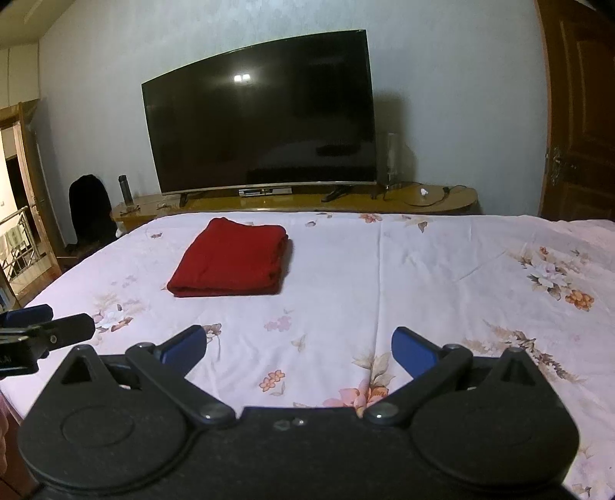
Given the surface at (223, 36) and the surface at (258, 59), return the one closer to the camera. Use a full sentence. Checking the surface at (223, 36) against the surface at (258, 59), the one with less depth is the surface at (258, 59).
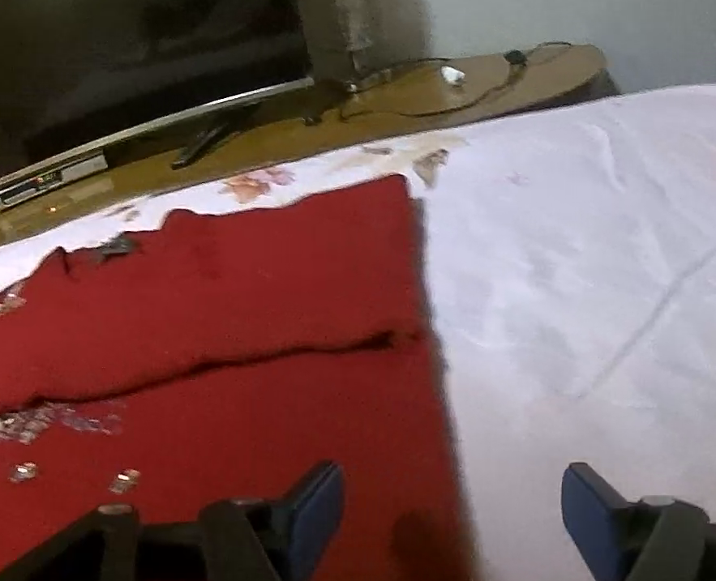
Given the surface at (475, 230) and the surface at (190, 23), return the one closer to the camera. Use a full sentence. Checking the surface at (475, 230) against the surface at (190, 23), the one with less depth is the surface at (475, 230).
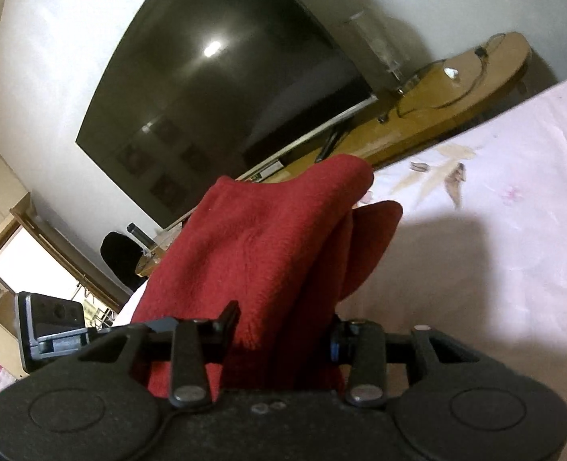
Given the surface at (89, 293) and the surface at (58, 92), return the one closer to the camera. Use a full sentence. Checking the surface at (89, 293) against the surface at (58, 92), the one with less depth is the surface at (58, 92).
